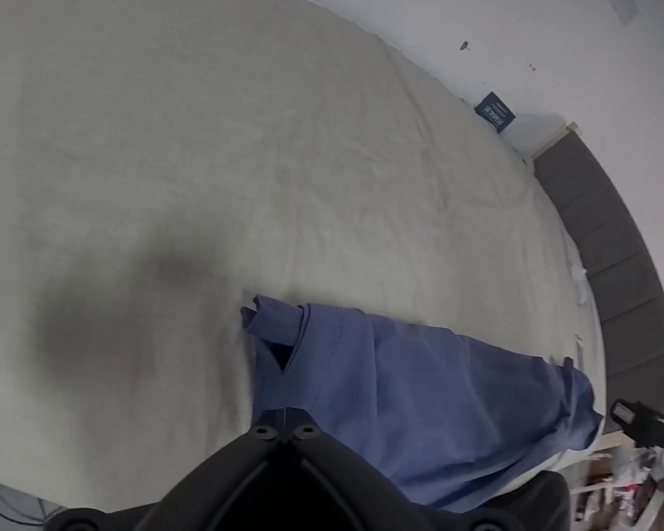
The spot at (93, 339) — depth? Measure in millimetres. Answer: Around 114mm.
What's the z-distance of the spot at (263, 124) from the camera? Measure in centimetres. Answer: Around 24.3cm.
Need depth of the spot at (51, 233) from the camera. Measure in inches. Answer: Around 4.5in.
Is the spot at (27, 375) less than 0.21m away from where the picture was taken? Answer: Yep.
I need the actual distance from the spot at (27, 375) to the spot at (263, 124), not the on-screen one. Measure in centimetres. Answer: Around 26.0cm.
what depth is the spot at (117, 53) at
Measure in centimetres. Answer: Around 19.0cm.
